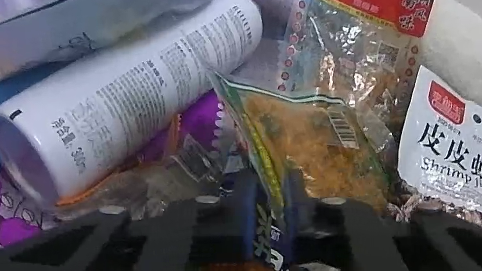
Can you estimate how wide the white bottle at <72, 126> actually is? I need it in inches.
1.9 in.
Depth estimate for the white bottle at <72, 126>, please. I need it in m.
0.175 m.
